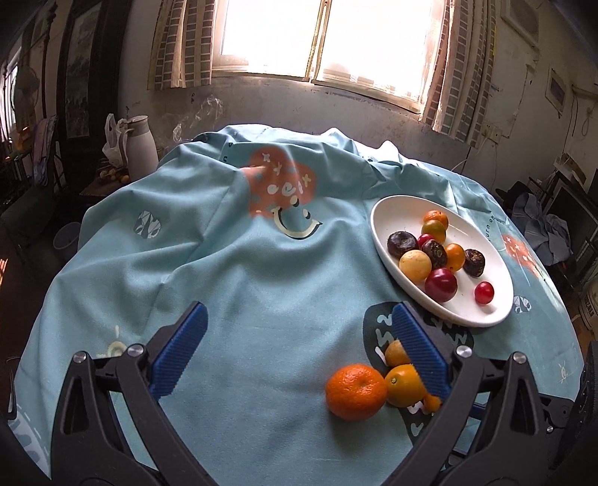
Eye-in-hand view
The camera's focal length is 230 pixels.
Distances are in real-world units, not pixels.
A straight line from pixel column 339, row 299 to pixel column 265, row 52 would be 108 cm long.
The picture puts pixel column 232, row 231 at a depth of 25 cm.
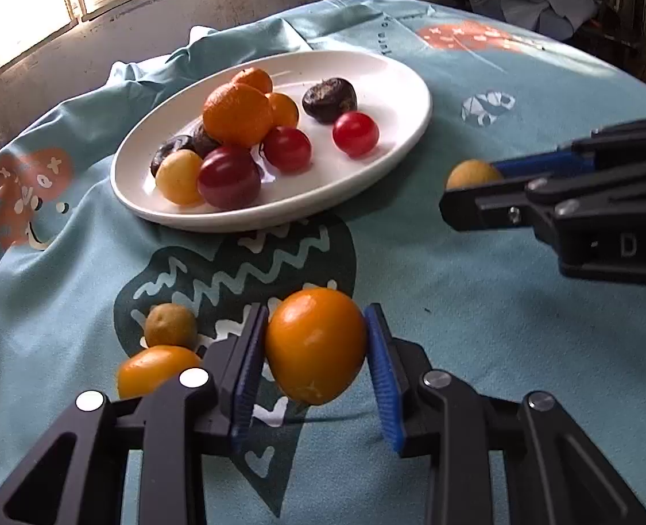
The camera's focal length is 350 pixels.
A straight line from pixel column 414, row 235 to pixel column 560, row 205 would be 11 cm long.
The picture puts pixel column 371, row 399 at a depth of 14 cm.
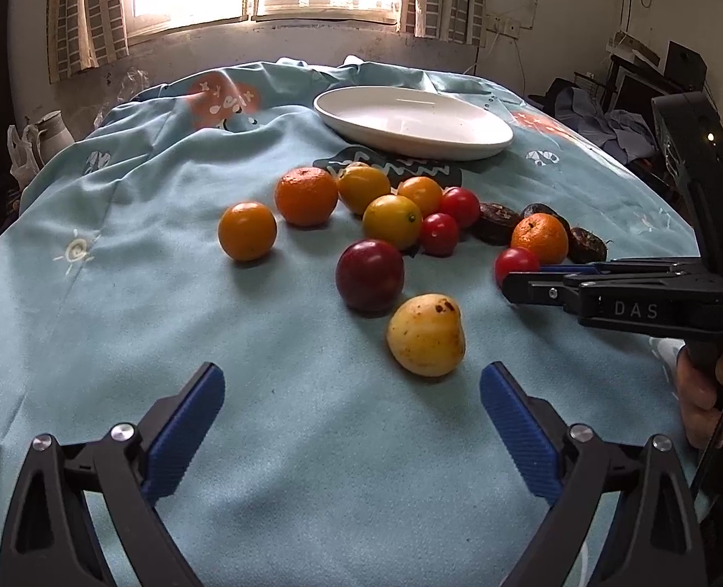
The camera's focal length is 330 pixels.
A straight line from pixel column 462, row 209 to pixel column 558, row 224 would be 7 cm long.
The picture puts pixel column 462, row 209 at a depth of 22 cm.
